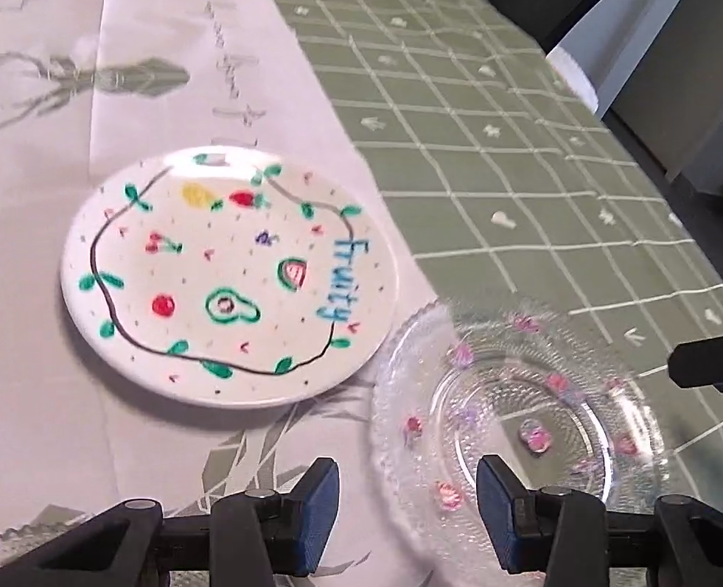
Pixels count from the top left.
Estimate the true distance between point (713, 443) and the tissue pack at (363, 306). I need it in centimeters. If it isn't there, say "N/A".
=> N/A
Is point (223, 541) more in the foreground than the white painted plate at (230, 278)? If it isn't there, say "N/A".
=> yes
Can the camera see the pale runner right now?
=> yes
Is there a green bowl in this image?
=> no
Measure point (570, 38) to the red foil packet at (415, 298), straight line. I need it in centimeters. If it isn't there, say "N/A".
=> N/A
